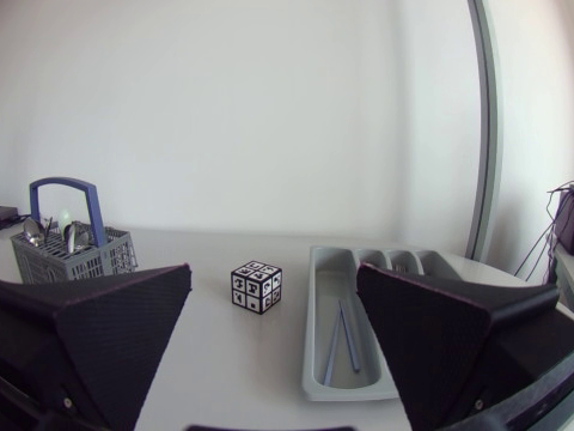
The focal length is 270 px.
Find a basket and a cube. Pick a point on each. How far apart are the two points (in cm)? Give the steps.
Basket: pixel (47, 265), depth ≈ 26.9 cm
Cube: pixel (257, 277), depth ≈ 40.7 cm
Difference in the image plane ≈ 29.0 cm
Depth difference = 40.7 - 26.9 = 13.8 cm
Distance = sqrt(difference in the image plane^2 + depth difference^2) = sqrt(29.0^2 + 13.8^2) = 32.1 cm
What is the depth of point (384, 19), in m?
0.692
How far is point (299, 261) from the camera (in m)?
0.618
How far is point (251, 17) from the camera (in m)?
0.699
